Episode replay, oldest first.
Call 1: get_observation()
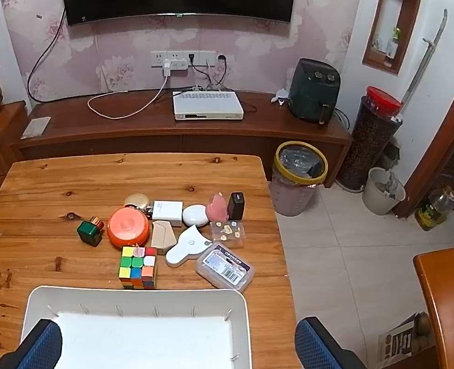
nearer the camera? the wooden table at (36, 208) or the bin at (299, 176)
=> the wooden table
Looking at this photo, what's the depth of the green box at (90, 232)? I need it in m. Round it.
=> 0.5 m
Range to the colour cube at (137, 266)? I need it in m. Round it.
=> 0.4 m
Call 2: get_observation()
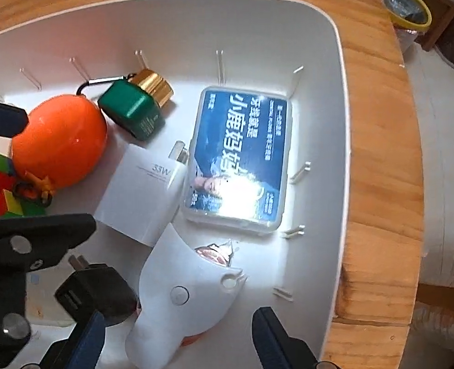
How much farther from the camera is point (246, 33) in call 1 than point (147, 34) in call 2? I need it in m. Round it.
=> 1.2 m
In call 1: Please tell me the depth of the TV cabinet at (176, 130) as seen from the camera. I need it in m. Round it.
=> 1.2 m
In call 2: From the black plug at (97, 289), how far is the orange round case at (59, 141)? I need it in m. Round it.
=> 0.1 m
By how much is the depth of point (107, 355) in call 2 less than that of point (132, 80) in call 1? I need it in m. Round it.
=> 1.3 m
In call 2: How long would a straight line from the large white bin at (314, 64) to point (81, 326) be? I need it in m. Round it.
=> 0.2 m
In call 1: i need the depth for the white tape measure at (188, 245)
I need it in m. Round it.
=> 0.5 m
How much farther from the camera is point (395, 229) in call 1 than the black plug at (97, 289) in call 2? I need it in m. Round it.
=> 1.4 m
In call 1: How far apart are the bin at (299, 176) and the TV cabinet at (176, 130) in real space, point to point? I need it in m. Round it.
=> 0.6 m
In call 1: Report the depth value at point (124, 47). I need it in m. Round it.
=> 1.3 m
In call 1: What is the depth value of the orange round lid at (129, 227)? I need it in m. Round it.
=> 0.5 m
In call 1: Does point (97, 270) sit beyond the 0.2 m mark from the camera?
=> yep
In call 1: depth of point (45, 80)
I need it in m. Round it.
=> 1.3 m
